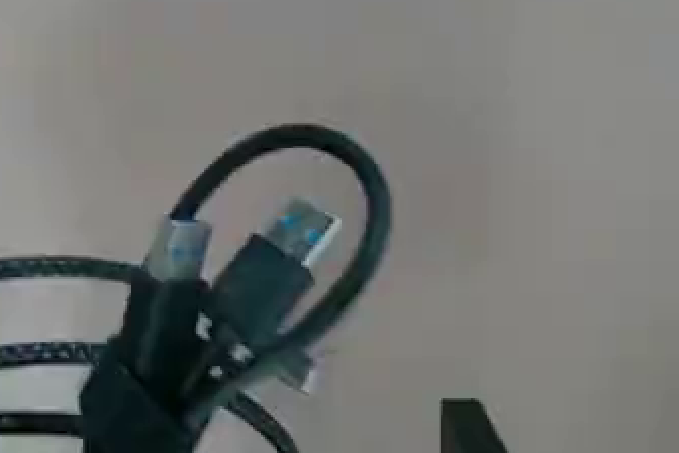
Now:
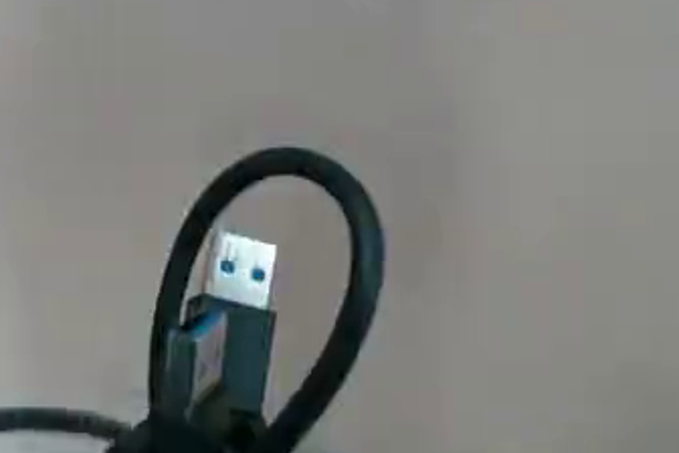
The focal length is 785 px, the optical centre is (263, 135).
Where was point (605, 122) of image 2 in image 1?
[636, 70]
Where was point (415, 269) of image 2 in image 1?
[446, 219]
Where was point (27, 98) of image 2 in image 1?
[67, 56]
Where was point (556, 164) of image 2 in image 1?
[587, 113]
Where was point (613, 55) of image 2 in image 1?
[644, 2]
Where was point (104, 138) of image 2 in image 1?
[140, 93]
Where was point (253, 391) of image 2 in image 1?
on the gripper
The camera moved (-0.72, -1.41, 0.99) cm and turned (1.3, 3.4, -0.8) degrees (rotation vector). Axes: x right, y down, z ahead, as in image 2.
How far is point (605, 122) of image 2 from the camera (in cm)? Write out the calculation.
Same point in image 1: (636, 70)
Lens distortion: small
With the camera's turn undone = (636, 70) rotated by (-1.3, -3.4, 0.8) degrees = (581, 94)
Disparity in y = 94 - 122 = -28 px
Pixels from centre = 94 - 135 = -41 px
Depth = (focal length × move down - pixels from centre × move ahead) / disparity = (785 × (-1.41) - (-41) × 0.99) / (-28) = (-1106.85 - (-40.59)) / (-28) = -1066.26 / (-28) = 38.1 cm
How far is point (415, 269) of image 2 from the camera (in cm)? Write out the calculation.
Same point in image 1: (446, 219)
Lens distortion: small
With the camera's turn undone = (446, 219) rotated by (-1.3, -3.4, 0.8) degrees = (397, 238)
Disparity in y = 238 - 269 = -31 px
Pixels from centre = 238 - 135 = 103 px
Depth = (focal length × move down - pixels from centre × move ahead) / disparity = (785 × (-1.41) - 103 × 0.99) / (-31) = (-1106.85 - 101.97) / (-31) = -1208.82 / (-31) = 39.0 cm
